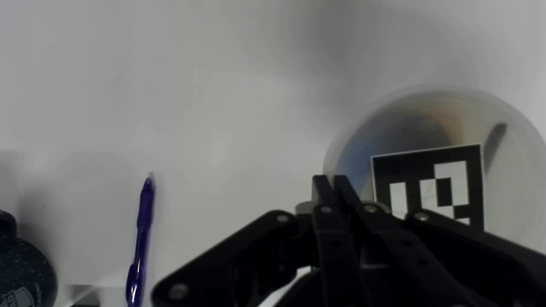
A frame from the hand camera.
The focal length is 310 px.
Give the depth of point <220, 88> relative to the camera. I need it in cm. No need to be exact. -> 26 centimetres
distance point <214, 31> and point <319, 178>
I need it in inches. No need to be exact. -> 6 inches
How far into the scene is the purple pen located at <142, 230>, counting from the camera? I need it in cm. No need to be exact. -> 28 centimetres
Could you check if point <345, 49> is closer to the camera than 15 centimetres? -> No
